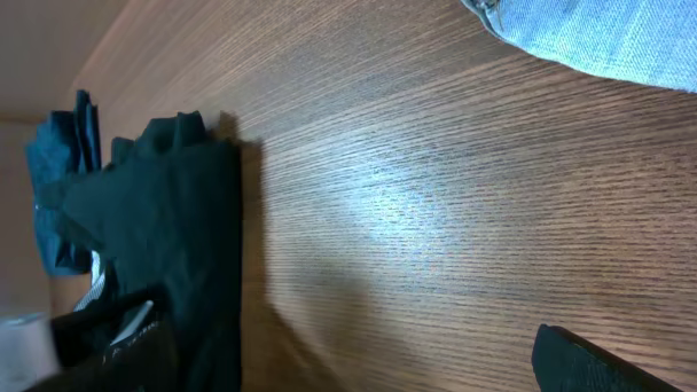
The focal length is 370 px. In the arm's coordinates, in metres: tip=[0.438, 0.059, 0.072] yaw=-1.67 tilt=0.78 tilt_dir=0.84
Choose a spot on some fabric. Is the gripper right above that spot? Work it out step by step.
Fabric: at (648, 41)
Where the gripper would land: (485, 286)
Offset right in the image ≈ 0.056 m
Offset up in the image ≈ 0.085 m
Image right, in the arm's axes = (cos(yaw), sin(yaw)) = (cos(-1.67), sin(-1.67)) = (-0.099, -0.995)
Image up, in the arm's axes = (-sin(yaw), cos(yaw)) = (0.995, -0.099)
Move = offset right × image right + offset up × image up = 0.056 × (-0.099, -0.995) + 0.085 × (0.995, -0.099) = (0.079, -0.064) m
Goal = tip + move = (0.438, 0.059) + (0.079, -0.064) = (0.517, -0.005) m
Length of the move = √(0.079² + (-0.064)²) = 0.102 m
Lined up (within 0.02 m)? 0.102 ≥ 0.02, so no
